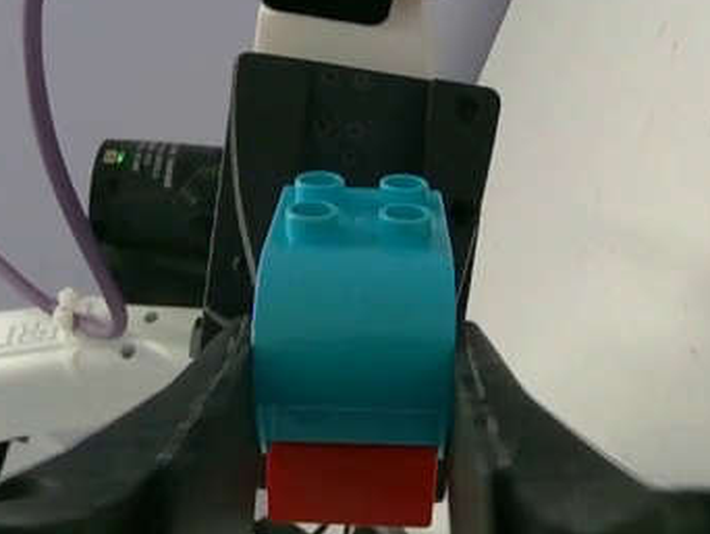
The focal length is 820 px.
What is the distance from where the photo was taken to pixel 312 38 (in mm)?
249

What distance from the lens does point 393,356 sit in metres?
0.127

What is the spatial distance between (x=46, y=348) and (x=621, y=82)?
0.455 meters

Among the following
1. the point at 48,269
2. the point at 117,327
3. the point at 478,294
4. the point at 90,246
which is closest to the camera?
the point at 90,246

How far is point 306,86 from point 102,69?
613 millimetres

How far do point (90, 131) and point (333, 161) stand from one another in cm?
61.7

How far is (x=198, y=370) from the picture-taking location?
0.113 m

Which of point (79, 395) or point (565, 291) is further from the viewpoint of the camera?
point (565, 291)

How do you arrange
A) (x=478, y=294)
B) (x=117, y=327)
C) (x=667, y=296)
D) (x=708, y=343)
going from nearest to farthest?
(x=117, y=327) → (x=708, y=343) → (x=667, y=296) → (x=478, y=294)

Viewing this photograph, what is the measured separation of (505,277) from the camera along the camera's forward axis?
681mm

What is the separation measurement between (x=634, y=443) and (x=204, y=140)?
1.706ft

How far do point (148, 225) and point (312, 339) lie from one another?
20.4 cm

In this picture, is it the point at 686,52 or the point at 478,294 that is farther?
the point at 478,294

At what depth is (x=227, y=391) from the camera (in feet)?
0.349

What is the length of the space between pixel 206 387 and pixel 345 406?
0.028m

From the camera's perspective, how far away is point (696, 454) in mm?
445

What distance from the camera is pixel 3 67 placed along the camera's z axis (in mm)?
748

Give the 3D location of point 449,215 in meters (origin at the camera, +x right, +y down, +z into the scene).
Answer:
(0.027, -0.015, 0.230)

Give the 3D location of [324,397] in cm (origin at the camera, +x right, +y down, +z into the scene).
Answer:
(-0.5, 2.0, 12.8)

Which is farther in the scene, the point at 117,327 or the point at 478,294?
the point at 478,294

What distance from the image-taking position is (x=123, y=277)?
336 millimetres

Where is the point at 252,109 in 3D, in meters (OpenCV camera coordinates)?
(-0.029, -0.044, 0.228)

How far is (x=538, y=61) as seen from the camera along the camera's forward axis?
74.6cm
